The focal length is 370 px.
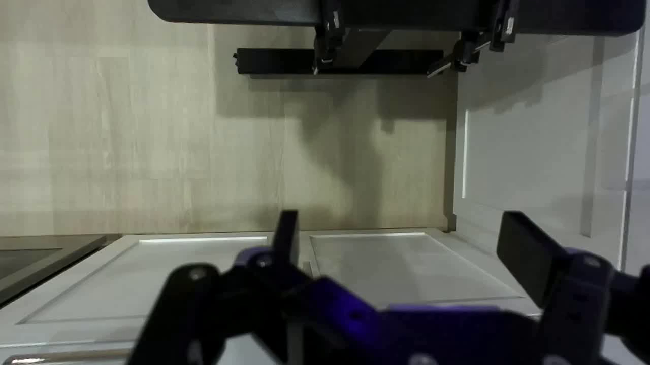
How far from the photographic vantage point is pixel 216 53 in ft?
3.766

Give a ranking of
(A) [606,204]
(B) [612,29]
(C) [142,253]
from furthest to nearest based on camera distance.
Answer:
(C) [142,253] > (A) [606,204] > (B) [612,29]

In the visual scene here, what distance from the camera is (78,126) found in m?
1.131

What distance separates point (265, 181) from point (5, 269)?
2.173ft

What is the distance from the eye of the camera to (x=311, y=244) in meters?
0.918

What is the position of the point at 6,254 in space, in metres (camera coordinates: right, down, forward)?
(-0.808, 0.177, 0.938)

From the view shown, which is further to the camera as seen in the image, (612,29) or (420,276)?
(420,276)

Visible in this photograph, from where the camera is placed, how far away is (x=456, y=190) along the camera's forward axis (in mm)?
1143

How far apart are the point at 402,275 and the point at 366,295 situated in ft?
0.417

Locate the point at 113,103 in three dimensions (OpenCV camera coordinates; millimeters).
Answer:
(-652, -246, 1134)

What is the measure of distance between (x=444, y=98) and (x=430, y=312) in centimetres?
121.6

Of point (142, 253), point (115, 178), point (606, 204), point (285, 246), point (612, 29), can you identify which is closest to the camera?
point (285, 246)

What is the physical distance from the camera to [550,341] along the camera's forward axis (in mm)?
74

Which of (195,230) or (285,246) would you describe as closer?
(285,246)

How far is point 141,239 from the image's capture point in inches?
38.13

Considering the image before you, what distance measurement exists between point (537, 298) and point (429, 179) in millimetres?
1140

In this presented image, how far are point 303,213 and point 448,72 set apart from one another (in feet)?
2.148

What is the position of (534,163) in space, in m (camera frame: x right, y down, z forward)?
(0.428, -0.041, 0.771)

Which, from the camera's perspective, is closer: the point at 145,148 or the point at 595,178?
the point at 595,178

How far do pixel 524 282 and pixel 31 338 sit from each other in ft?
2.002

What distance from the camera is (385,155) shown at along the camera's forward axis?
4.011 feet

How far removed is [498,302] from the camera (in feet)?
1.991

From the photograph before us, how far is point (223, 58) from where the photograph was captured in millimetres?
1151
